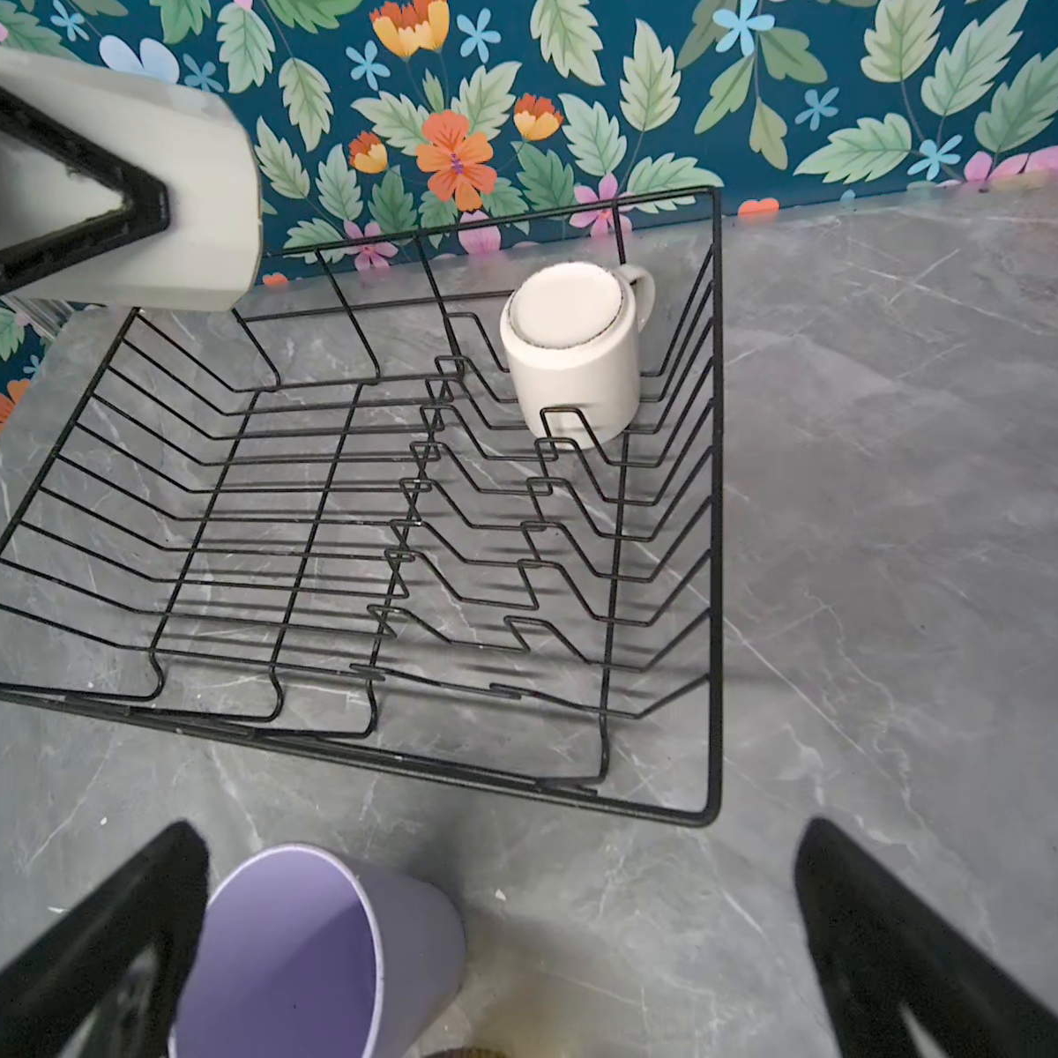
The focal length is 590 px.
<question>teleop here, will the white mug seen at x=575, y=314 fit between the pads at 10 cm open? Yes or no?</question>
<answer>yes</answer>
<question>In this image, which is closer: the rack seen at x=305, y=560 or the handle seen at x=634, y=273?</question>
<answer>Going with the handle.</answer>
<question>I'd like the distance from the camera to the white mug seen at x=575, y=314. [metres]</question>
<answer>Maybe 0.350 m.</answer>
